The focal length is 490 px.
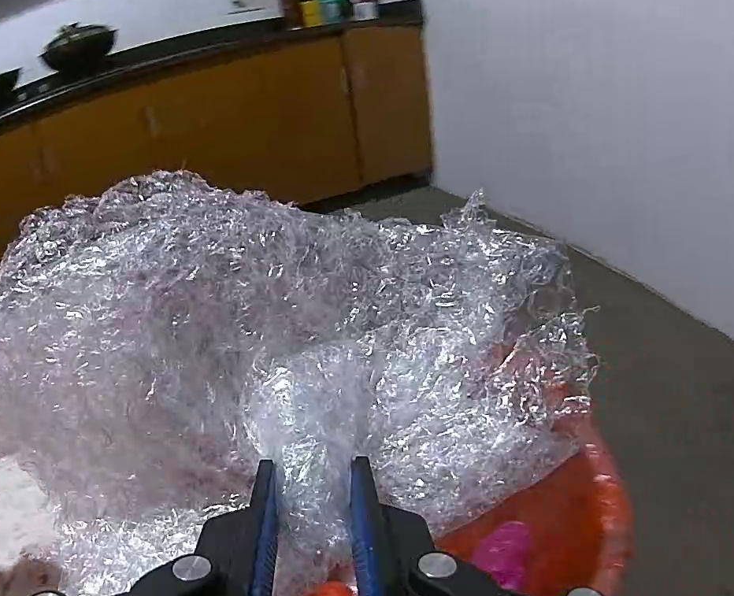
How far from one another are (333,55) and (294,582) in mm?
1912

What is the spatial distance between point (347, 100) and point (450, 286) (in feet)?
6.084

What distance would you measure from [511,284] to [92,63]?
1.937 metres

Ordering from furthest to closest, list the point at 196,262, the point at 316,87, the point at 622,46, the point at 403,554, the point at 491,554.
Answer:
the point at 316,87 → the point at 622,46 → the point at 491,554 → the point at 196,262 → the point at 403,554

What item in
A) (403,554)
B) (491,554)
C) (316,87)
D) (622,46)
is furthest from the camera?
(316,87)

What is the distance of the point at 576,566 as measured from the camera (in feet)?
0.712

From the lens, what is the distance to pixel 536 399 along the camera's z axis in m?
0.143

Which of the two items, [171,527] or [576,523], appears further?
[576,523]

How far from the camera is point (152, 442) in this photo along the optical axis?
0.375 feet

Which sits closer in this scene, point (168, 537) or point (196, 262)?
point (168, 537)

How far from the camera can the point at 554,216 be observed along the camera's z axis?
1.629 m

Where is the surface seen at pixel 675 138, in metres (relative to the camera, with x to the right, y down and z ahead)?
(0.852, -0.458, 1.090)

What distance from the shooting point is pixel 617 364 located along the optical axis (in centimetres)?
106.9

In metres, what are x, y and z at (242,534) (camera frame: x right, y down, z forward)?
(-0.023, 0.045, 0.082)

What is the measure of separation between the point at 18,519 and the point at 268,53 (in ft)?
5.677

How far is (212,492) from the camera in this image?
0.115m

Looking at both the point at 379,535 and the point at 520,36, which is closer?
the point at 379,535

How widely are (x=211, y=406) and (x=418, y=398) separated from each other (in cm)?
5.7

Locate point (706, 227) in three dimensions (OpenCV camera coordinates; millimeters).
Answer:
(934, -218, 1089)

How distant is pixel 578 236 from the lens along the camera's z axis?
5.113 ft

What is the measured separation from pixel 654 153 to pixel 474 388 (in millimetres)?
1380

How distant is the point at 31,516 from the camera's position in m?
0.233

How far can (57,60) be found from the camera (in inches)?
54.51
